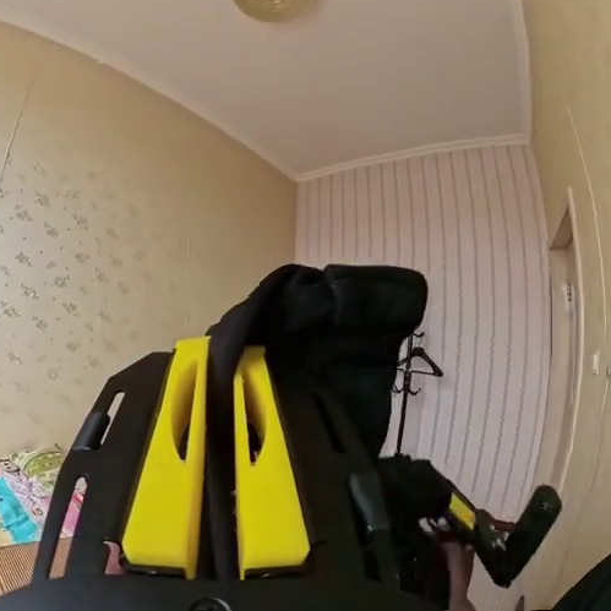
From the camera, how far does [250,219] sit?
2.617 m

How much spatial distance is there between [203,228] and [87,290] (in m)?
0.925

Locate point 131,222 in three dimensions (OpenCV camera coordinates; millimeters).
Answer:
(-960, -498, 1758)

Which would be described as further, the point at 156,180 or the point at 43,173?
the point at 156,180

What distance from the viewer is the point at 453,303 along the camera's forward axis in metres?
2.394

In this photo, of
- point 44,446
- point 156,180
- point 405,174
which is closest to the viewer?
point 44,446

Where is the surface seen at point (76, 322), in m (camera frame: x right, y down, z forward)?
(-1.134, 0.062, 1.459)

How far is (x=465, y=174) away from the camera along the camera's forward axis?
2461 mm

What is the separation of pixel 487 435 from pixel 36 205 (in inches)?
120.67

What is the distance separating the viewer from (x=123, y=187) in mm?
1717

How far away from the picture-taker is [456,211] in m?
2.465

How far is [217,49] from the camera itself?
1.713 m

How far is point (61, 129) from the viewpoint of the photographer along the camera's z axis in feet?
4.581

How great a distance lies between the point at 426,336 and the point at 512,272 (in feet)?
2.506

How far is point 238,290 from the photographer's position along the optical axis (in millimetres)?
2459

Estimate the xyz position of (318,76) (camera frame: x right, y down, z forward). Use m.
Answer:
(0.151, -1.459, 1.980)

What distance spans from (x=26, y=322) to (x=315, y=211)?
95.61 inches

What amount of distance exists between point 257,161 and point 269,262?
2.831ft

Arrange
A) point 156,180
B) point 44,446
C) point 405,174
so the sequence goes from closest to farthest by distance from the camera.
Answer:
point 44,446 < point 156,180 < point 405,174

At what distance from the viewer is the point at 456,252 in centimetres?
243.1

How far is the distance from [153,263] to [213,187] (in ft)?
2.523

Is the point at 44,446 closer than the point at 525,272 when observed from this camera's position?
Yes

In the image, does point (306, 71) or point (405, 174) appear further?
point (405, 174)
